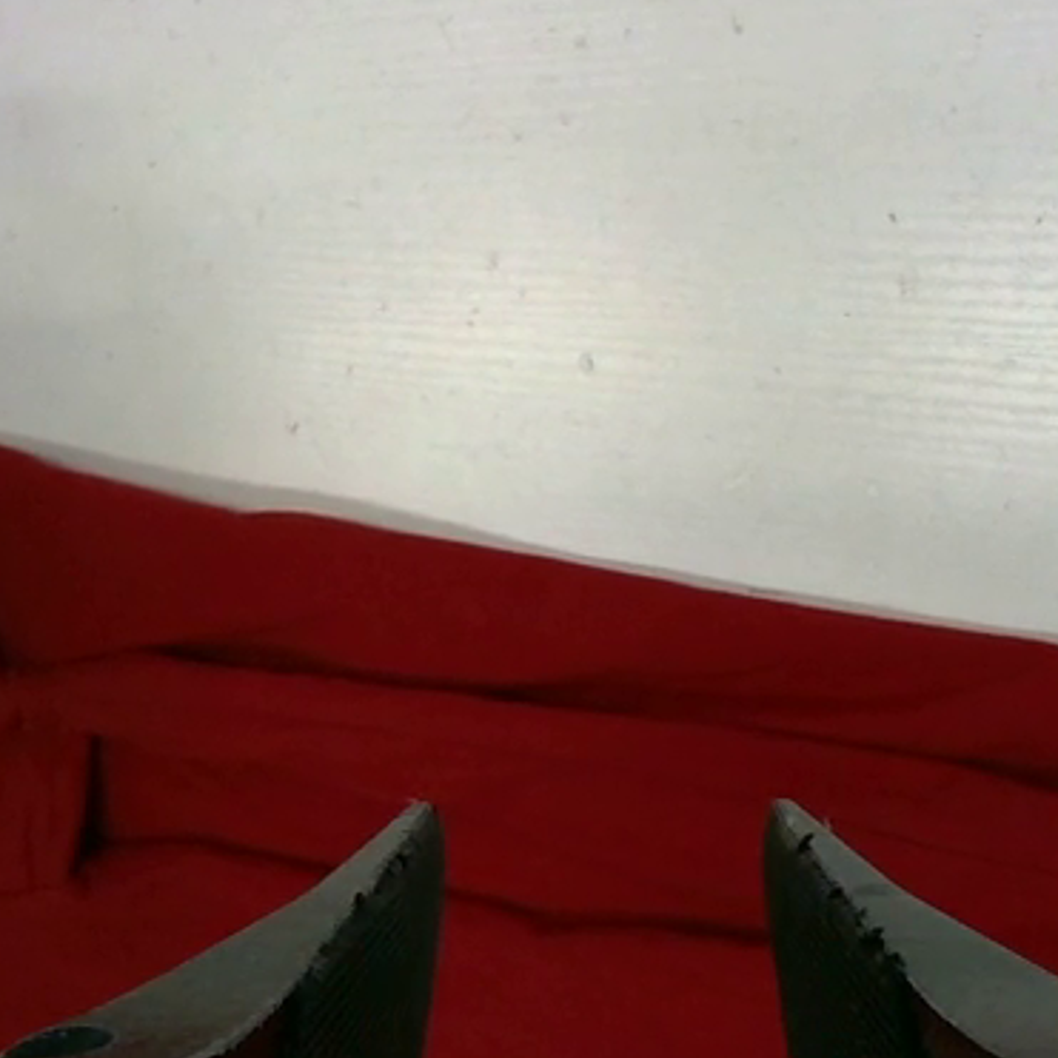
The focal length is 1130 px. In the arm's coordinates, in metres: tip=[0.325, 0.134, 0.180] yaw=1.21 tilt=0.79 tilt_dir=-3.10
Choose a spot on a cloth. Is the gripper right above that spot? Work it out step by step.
Cloth: pixel (152, 708)
Going straight down, the gripper lands at: (836, 639)
Offset right in the image ≈ -0.217 m
Offset up in the image ≈ -0.033 m
Image right, in the arm's axes = (cos(yaw), sin(yaw)) = (cos(1.21), sin(1.21)) = (0.353, 0.936)
Image up, in the arm's axes = (-sin(yaw), cos(yaw)) = (-0.936, 0.353)
Move = offset right · image right + offset up · image up = -0.217 · (0.353, 0.936) + (-0.033) · (-0.936, 0.353) = (-0.046, -0.215) m
New position = tip + move = (0.325, 0.134) + (-0.046, -0.215) = (0.279, -0.081) m
Length of the move = √((-0.046)² + (-0.215)²) = 0.220 m
Lined up (within 0.02 m)? 0.220 ≥ 0.02, so no
